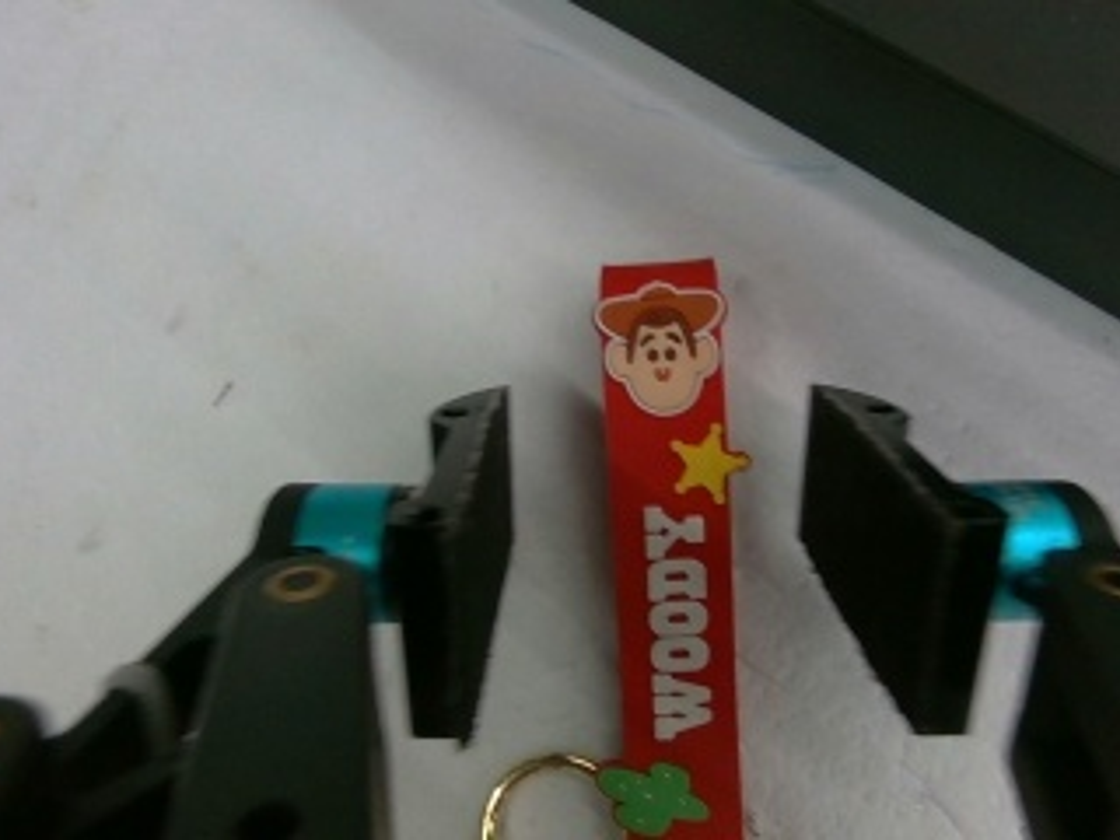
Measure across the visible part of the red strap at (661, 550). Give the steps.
True span ≈ 1.5 cm
Edge pixels: (614, 552), (729, 549)
Span in pixels = √((729 - 614)² + (552 - 549)²) = 115 px
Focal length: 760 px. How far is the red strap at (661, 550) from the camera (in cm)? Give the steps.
Depth = focal length × true span / span in pixels = 760 × 1.5 / 115 = 9.9 cm
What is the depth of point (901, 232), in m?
0.116
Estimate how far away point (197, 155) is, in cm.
12.8
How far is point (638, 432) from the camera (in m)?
0.101
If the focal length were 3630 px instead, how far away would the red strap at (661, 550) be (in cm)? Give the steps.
Depth = focal length × true span / span in pixels = 3630 × 1.5 / 115 = 47.3 cm
